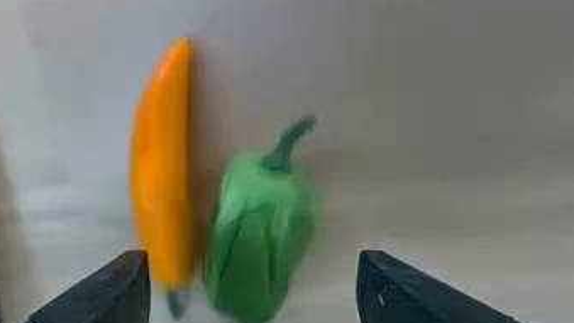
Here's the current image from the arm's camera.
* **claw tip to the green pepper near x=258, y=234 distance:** 0.012 m
